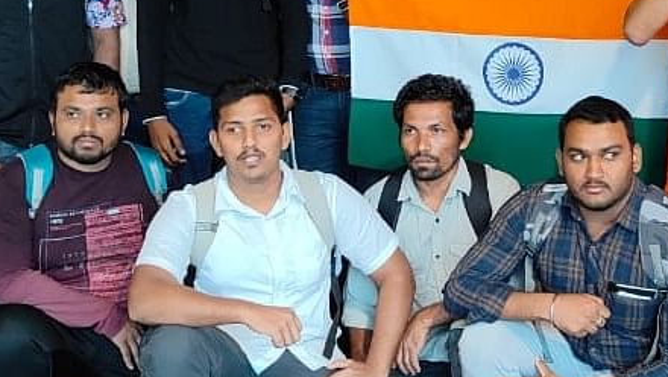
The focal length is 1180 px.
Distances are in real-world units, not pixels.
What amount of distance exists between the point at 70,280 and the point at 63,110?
0.45 m

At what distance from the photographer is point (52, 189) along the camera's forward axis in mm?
3142

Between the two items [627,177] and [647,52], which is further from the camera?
[647,52]

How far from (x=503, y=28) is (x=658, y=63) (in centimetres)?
48

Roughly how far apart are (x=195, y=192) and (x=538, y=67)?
125 centimetres

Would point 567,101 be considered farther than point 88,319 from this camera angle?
Yes

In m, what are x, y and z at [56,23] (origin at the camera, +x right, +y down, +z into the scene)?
(-0.83, -0.49, 3.50)

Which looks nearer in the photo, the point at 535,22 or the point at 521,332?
the point at 521,332

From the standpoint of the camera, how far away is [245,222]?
9.66 feet

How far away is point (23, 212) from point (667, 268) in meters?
1.65

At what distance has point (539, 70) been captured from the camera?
11.9 ft

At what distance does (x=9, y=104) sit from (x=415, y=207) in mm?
1265

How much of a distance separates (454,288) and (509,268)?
0.14m

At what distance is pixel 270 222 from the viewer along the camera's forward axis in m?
2.95

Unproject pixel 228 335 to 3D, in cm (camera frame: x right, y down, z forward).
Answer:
(-26, 36, 293)

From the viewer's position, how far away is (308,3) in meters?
3.69

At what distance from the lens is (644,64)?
357 centimetres

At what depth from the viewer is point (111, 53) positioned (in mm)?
3594

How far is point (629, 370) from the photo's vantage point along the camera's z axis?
9.22 feet

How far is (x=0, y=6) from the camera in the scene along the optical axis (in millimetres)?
3490

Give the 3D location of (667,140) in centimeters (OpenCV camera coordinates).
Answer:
(101, -15, 358)
